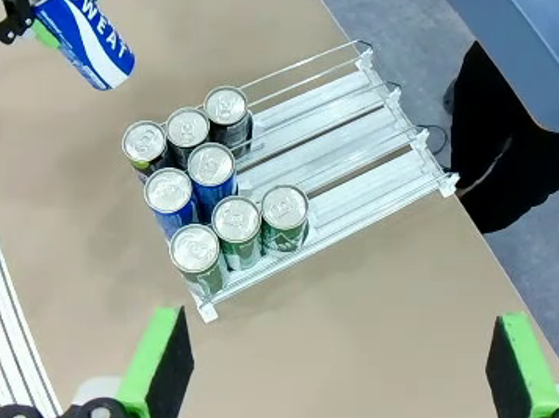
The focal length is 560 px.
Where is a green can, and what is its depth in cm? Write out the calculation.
Position in the image: (284, 207)
Opposite edges: (262, 219), (307, 219)
Size in the image = 307 - 262 = 45 px
Real size ≈ 4.8 cm
Distance from the camera = focal length * real size / size in the image = 560 * 4.8 / 45 = 59.7 cm
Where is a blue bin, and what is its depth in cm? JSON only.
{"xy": [558, 5], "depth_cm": 64.1}
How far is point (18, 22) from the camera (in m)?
0.387
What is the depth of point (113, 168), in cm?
73.8
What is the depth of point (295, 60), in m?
0.835
